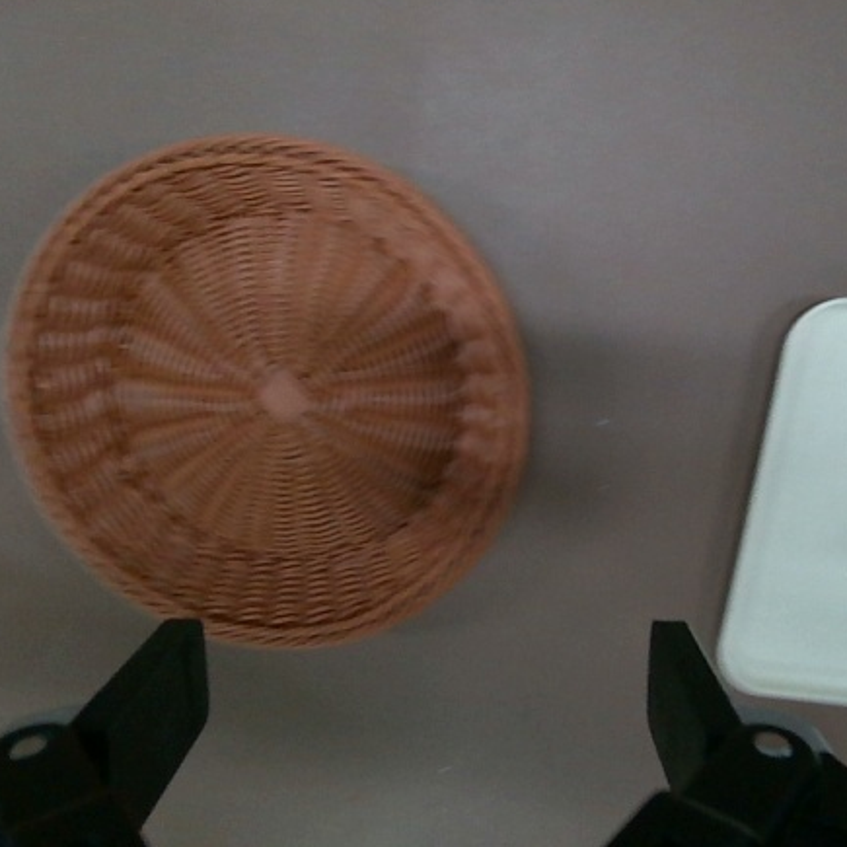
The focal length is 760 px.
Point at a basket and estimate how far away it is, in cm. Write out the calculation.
Location: (265, 374)
Edges: (8, 391), (526, 391)
Size in the image = 526 − 8 = 518 px
Physical size ≈ 29.0 cm
Depth = focal length × physical size / size in the image = 760 × 29.0 / 518 = 42.5 cm
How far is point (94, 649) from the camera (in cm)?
51.9
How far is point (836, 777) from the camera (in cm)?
10.4
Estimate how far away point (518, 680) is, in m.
0.52
